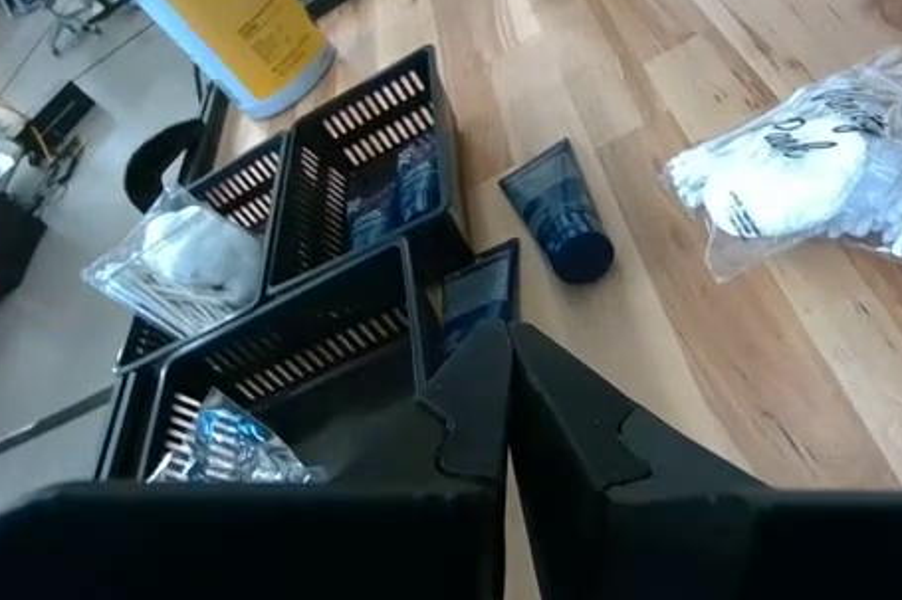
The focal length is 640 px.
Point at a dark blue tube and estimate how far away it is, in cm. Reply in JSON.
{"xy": [560, 214], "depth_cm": 29.8}
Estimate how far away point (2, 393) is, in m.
2.554
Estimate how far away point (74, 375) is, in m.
2.332
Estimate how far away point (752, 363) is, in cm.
24.0
